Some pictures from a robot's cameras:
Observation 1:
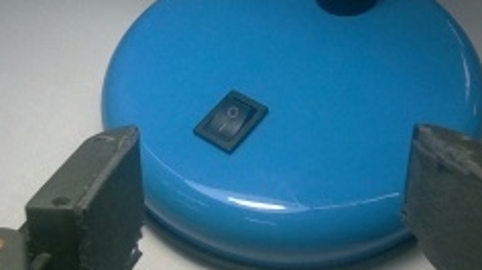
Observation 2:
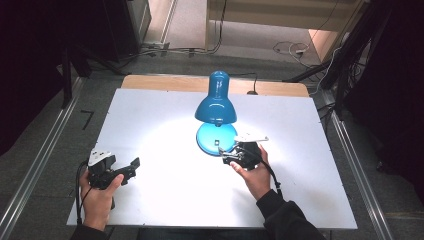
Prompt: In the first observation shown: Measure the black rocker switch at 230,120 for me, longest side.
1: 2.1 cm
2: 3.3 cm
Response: 1

